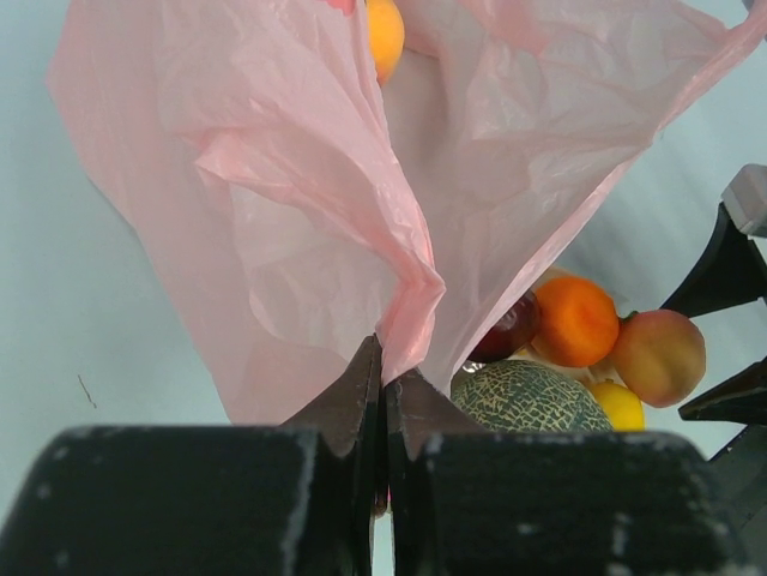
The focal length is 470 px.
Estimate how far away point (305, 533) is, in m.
0.04
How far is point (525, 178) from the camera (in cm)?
32.3
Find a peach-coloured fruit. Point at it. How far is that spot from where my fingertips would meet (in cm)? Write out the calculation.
Where the fingertips would meet: pixel (381, 347), depth ≈ 14.9 cm
Peach-coloured fruit: pixel (659, 355), depth ≈ 35.8 cm
Forward = object depth − fingertip depth = 35.8 − 14.9 = 20.9 cm
Right of the fingertips ≈ 21.2 cm
Down from the fingertips ≈ 3.2 cm
Straight-line distance = √(forward² + right² + down²) = √(20.9² + 21.2² + 3.2²) = 29.9 cm
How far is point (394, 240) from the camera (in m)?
0.12
